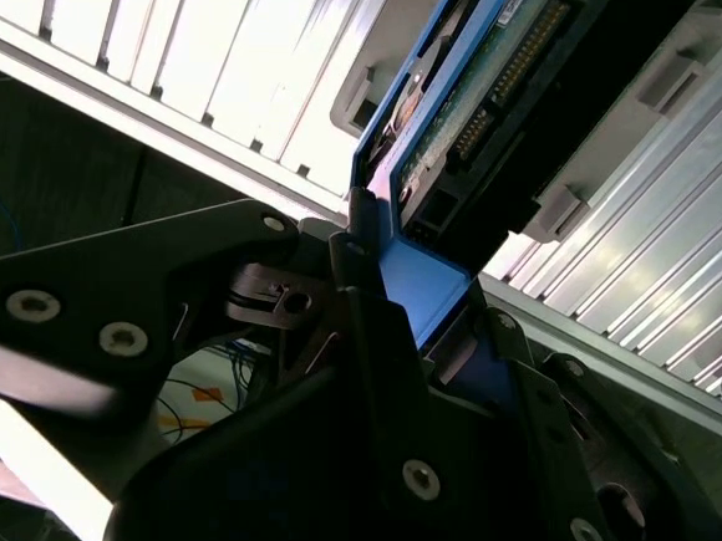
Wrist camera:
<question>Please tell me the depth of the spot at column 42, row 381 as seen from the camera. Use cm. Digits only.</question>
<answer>6.5</answer>
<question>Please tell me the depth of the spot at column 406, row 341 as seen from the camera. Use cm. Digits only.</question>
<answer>9.1</answer>
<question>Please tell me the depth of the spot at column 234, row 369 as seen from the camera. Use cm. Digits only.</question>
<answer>141.4</answer>
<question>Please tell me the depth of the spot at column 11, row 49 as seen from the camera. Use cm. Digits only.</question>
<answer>35.3</answer>
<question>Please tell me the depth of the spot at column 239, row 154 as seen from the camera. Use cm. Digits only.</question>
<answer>38.5</answer>
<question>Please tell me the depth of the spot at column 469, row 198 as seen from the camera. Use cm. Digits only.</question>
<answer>12.4</answer>
